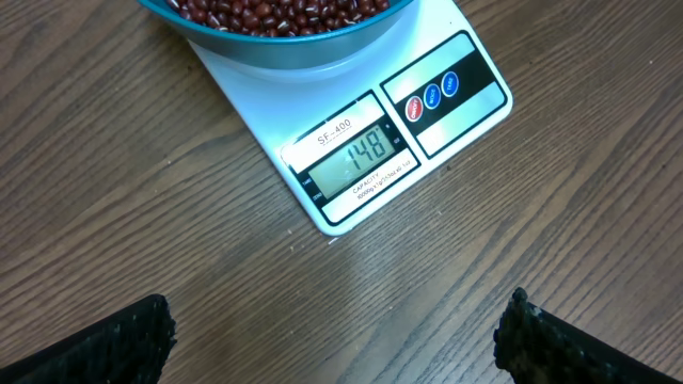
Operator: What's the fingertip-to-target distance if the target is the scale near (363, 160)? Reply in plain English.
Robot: The gap between the jaw tips and the scale near (363, 160) is about 12.7 centimetres.
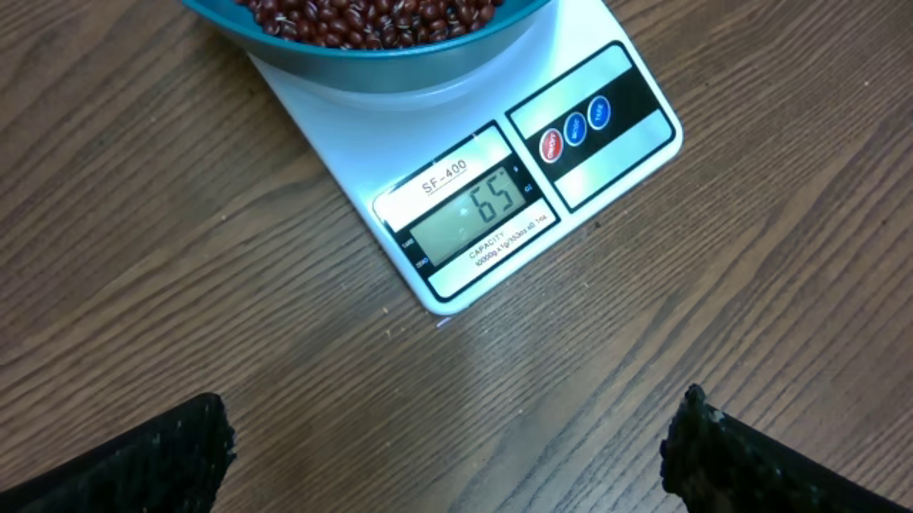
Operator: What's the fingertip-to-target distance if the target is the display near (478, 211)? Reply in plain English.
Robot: The gap between the jaw tips and the display near (478, 211) is about 12.7 centimetres.
